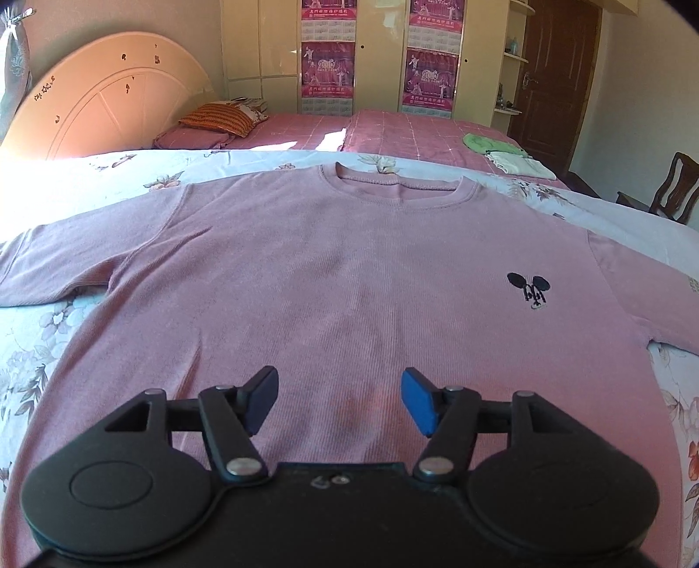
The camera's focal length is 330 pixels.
How far is the small black mouse emblem at (529,290) to the pink long-sleeved sweater at (349,279)? Tell me briefly.
Close to 6.3 in.
How much farther from the viewer is the pink cover at (393,130) than the pink long-sleeved sweater at (349,279)? Tell me briefly.
44.0 in more distance.
what is distance between the striped pillow at (218,119) and the pink cover at (393,130)
Tell me briefly.
About 35.0 in.
